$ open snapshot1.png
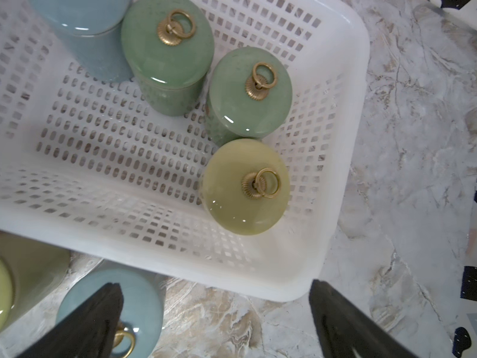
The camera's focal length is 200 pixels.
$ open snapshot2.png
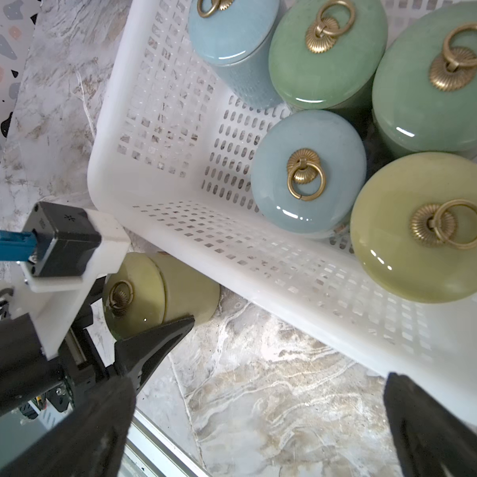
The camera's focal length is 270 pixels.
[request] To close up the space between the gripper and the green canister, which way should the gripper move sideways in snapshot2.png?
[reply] right
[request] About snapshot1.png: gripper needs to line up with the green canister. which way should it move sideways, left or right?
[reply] left
